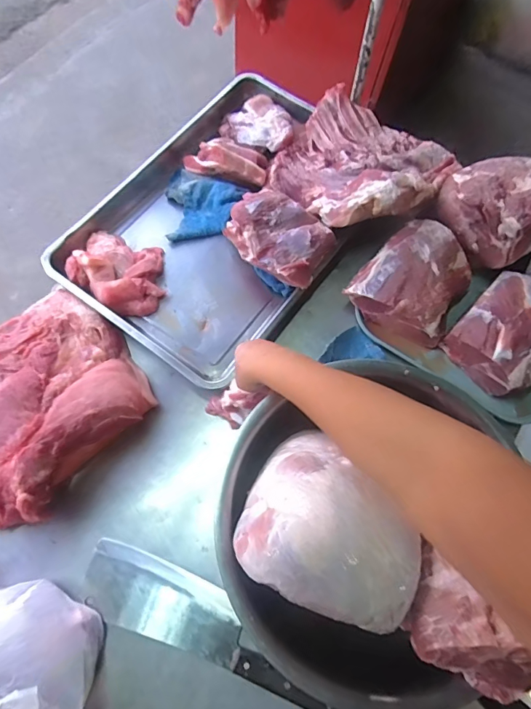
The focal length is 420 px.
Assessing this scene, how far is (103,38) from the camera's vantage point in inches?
80.46

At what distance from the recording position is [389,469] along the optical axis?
35.7 cm

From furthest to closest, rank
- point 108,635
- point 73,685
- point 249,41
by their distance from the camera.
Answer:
point 249,41 > point 108,635 > point 73,685

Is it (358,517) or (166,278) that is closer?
(358,517)

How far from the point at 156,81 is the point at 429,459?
7.178 ft

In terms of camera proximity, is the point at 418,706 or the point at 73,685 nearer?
the point at 418,706

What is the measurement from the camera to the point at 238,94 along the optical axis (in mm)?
874

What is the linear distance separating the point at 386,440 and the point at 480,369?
1.221 ft

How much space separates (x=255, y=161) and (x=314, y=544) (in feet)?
2.165

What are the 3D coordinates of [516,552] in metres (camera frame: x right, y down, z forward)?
(0.139, 0.110, 0.234)

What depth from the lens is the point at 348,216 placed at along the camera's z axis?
2.230ft

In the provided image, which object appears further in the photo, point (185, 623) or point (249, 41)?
point (249, 41)

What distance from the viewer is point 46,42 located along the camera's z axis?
7.070 ft

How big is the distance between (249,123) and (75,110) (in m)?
1.452

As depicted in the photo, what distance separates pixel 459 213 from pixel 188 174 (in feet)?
1.586

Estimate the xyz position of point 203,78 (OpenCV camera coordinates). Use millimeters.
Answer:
(-285, -1267, 1936)

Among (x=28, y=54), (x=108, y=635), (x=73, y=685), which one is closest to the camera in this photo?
(x=73, y=685)

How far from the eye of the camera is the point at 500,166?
691 millimetres

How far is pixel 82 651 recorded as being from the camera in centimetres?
49.7

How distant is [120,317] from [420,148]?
1.933 feet

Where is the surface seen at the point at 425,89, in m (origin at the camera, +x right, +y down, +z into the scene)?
(0.684, -1.136, 1.808)

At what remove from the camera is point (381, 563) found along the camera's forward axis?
1.364 ft

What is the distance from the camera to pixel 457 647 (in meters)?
0.393
